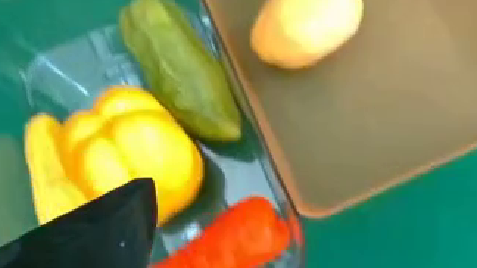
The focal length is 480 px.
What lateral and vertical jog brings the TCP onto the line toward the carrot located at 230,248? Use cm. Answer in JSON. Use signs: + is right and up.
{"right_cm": -4.7, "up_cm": -12.0}
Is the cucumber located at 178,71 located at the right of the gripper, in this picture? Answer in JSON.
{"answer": false}
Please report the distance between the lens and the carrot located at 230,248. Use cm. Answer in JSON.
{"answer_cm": 28.7}
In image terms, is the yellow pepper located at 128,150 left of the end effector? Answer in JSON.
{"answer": true}
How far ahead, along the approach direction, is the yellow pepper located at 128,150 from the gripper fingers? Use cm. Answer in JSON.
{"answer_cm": 14.2}
